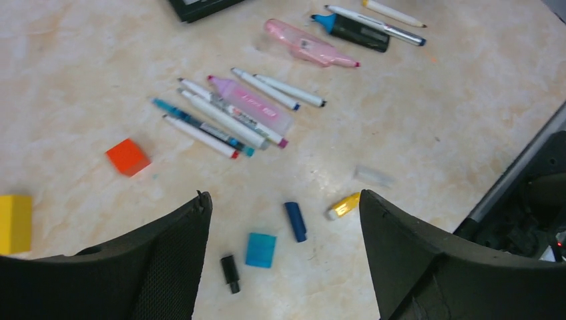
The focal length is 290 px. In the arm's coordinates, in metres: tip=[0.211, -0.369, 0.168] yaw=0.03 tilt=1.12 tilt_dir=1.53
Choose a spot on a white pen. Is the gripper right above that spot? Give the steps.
White pen: pixel (269, 91)
Where the gripper would land: (266, 215)
Gap right in the image ≈ 0.001 m
Gap up in the image ≈ 0.131 m
Image right, in the arm's axes = (cos(yaw), sin(yaw)) = (cos(0.03), sin(0.03)) = (1.000, 0.030)
Image up, in the arm's axes = (-sin(yaw), cos(yaw)) = (-0.030, 1.000)
Move = gap right · image right + gap up · image up = 0.001 · (1.000, 0.030) + 0.131 · (-0.030, 1.000) = (-0.003, 0.131) m
Target = tip + move = (0.211, -0.369) + (-0.003, 0.131) = (0.208, -0.238) m
Distance to move = √((-0.003)² + 0.131²) = 0.131 m
Lined up (within 0.02 m)? 0.131 ≥ 0.02, so no
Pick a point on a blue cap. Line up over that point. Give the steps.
Blue cap: pixel (292, 206)
Where the gripper would land: (266, 215)
Gap right in the image ≈ 0.025 m
Gap up in the image ≈ 0.008 m
Image right, in the arm's axes = (cos(yaw), sin(yaw)) = (cos(0.03), sin(0.03)) = (1.000, 0.030)
Image up, in the arm's axes = (-sin(yaw), cos(yaw)) = (-0.030, 1.000)
Move = gap right · image right + gap up · image up = 0.025 · (1.000, 0.030) + 0.008 · (-0.030, 1.000) = (0.025, 0.009) m
Target = tip + move = (0.211, -0.369) + (0.025, 0.009) = (0.236, -0.360) m
Distance to move = √(0.025² + 0.009²) = 0.027 m
Lined up before the move (within 0.02 m)? 0.027 ≥ 0.02, so no
